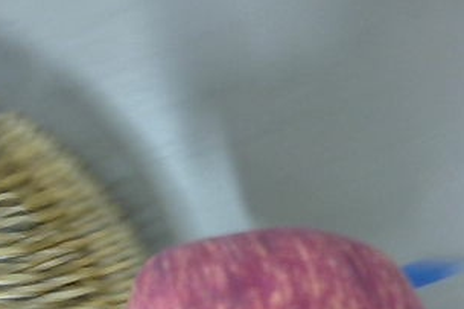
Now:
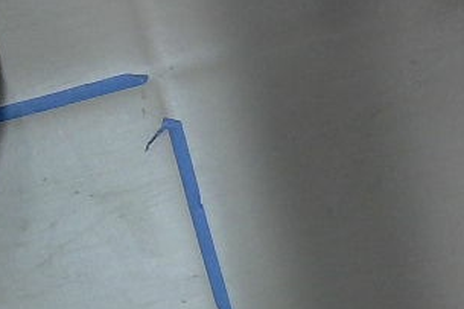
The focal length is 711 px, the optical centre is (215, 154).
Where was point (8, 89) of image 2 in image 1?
hidden
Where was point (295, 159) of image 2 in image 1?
out of view
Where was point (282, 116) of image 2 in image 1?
out of view
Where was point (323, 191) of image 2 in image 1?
out of view
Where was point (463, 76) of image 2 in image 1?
out of view
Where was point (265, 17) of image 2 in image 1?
out of view
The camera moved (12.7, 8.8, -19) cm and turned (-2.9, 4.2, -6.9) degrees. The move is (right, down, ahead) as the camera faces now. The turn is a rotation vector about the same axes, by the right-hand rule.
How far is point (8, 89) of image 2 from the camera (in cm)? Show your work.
Same point in image 1: hidden, so can't triangulate
Estimated depth ≈ 46.6 cm
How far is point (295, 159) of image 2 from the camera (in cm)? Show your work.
Same point in image 1: out of view, so can't triangulate
Estimated depth ≈ 47.1 cm
